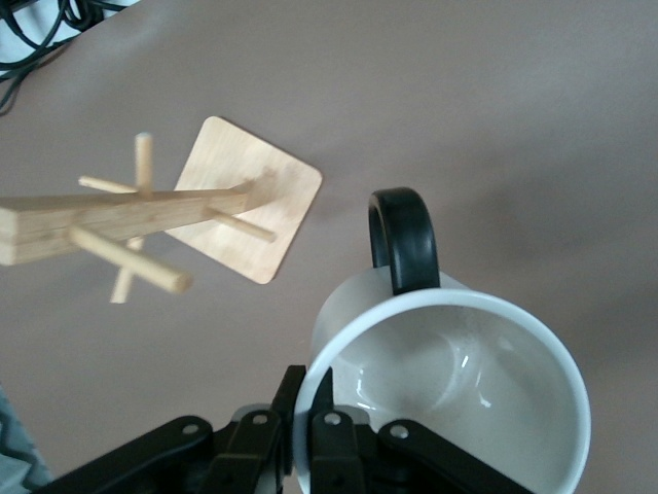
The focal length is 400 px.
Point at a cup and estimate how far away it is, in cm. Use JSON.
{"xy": [448, 357], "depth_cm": 18.6}
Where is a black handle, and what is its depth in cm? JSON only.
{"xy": [403, 244], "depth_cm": 12.9}
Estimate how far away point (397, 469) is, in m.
0.105
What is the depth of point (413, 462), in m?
0.100
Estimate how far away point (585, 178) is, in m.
0.459
